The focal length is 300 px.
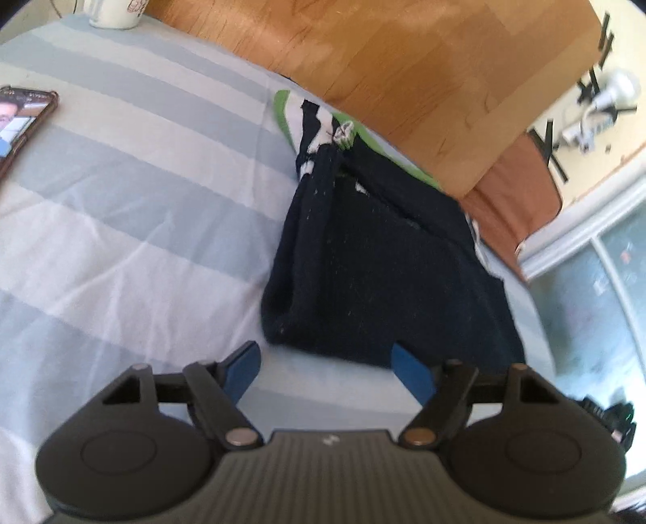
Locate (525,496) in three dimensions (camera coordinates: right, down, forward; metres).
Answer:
(0.036, 0.040, 0.036)

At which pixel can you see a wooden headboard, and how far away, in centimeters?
(424, 81), 44.5 centimeters

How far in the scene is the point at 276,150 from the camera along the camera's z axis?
0.822ft

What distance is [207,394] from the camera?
7.6 centimetres

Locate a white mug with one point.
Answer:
(113,14)

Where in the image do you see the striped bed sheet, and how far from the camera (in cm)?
(120, 201), 13.6 cm

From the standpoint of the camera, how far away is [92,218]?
12.0cm

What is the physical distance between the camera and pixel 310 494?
0.04 meters

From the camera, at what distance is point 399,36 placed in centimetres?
37.7

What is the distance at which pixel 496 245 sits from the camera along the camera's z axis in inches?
23.85

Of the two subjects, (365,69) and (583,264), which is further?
(583,264)

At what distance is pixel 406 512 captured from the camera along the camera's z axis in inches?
1.54

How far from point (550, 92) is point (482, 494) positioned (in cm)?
73.6

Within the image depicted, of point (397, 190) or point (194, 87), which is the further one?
point (397, 190)

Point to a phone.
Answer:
[20,120]

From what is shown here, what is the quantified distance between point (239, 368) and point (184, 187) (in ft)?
0.40

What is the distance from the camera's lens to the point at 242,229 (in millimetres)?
186

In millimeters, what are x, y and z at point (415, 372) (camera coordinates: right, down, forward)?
(34, 37, 111)

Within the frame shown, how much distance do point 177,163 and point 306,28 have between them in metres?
0.38

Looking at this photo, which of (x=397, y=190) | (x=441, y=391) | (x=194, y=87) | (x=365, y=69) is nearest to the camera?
(x=441, y=391)

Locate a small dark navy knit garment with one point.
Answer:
[375,258]

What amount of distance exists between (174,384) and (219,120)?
0.22 meters
